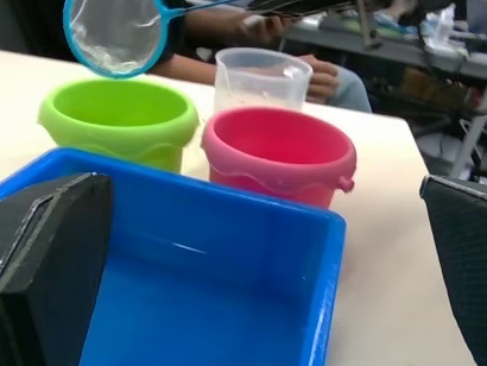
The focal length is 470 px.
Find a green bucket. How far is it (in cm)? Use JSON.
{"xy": [122, 107], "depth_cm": 38.5}
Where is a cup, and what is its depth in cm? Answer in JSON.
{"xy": [255, 77], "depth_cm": 38.4}
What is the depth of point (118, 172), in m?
0.304
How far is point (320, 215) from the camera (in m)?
0.276
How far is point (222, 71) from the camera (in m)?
0.395
